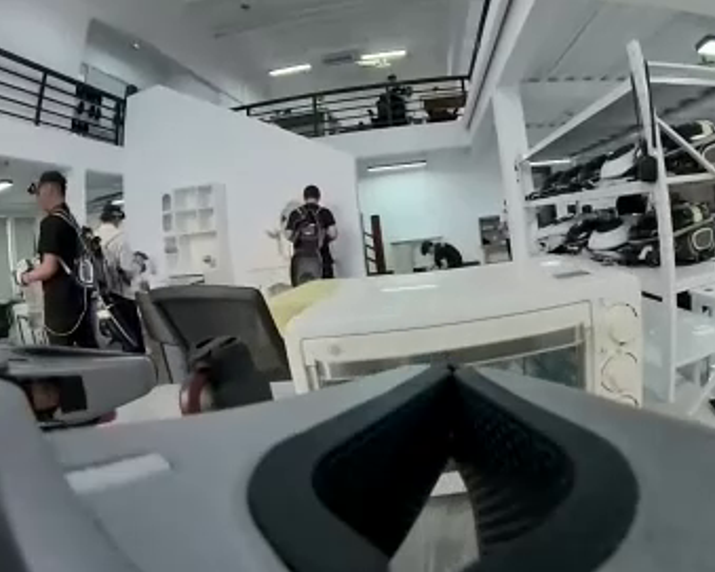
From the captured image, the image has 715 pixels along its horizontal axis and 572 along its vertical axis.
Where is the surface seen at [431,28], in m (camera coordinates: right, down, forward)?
(1.254, -5.437, 5.288)

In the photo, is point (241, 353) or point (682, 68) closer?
point (241, 353)

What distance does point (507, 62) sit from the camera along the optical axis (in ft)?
6.283

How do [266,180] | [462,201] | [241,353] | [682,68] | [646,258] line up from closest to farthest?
1. [241,353]
2. [682,68]
3. [646,258]
4. [266,180]
5. [462,201]

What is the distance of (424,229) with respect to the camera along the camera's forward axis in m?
5.640

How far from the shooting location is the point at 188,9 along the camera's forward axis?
4.755 meters

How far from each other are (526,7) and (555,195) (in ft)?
4.277

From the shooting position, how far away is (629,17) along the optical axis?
1.276 metres

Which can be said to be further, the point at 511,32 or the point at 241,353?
the point at 511,32

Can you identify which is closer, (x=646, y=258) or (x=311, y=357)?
(x=311, y=357)

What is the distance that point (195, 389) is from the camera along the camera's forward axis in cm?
42.6

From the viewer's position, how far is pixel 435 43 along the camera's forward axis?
5.675 m

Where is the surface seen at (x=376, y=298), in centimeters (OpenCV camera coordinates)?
(2.5, 1.7, 43.6)

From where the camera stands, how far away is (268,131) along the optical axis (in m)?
3.954

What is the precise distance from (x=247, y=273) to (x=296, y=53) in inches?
212.27

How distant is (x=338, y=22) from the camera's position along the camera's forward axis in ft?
17.384

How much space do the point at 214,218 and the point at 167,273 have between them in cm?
106.4

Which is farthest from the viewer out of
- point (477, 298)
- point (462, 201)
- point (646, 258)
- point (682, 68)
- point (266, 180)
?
point (462, 201)

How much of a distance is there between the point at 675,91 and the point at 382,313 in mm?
1575

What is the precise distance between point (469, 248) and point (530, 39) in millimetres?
4202

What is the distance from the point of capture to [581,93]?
8.659 ft

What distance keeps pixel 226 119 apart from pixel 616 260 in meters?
4.672

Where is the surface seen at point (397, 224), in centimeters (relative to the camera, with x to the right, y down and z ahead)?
(70.1, -110.1, 575.2)
